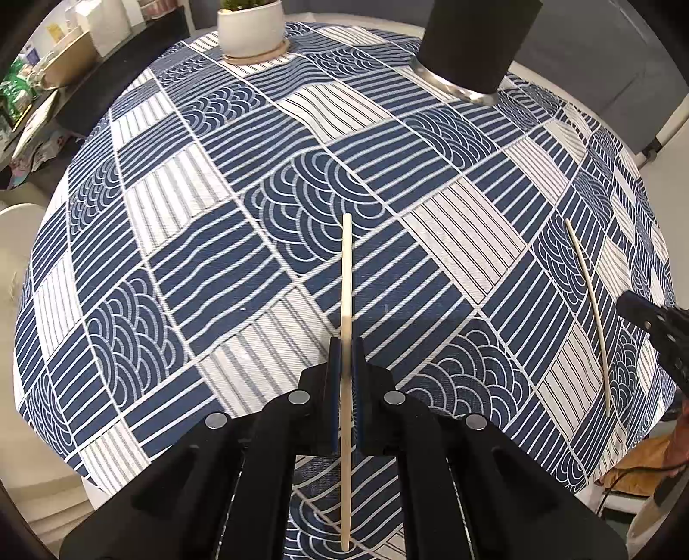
1. Say whether pixel (192, 314) sits closer to the lens than pixel (141, 169) does. Yes or no?
Yes.
2. distance camera pixel (495, 138)
Give it in inches. Reply in plain English.
Roughly 7.9 in.
3. Determine whether pixel (274, 211) is located at a distance greater than 3 in from the camera. Yes or no?
Yes.
4. Camera-wise, pixel (117, 323) or pixel (438, 170), which is closer? Reply in plain English.
Pixel (117, 323) is the nearer one.
